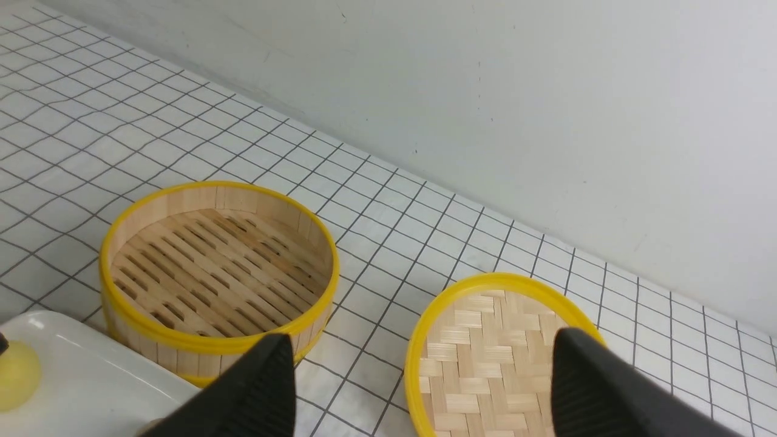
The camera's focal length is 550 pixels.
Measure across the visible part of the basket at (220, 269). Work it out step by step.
Real span ~ 22.4 cm
Edges: (103, 306), (336, 251)
Apparent span = sqrt((336 - 103)**2 + (306 - 251)**2) = 239 px
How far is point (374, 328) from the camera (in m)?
0.606
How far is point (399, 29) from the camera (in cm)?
74.7
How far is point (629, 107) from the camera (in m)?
0.683
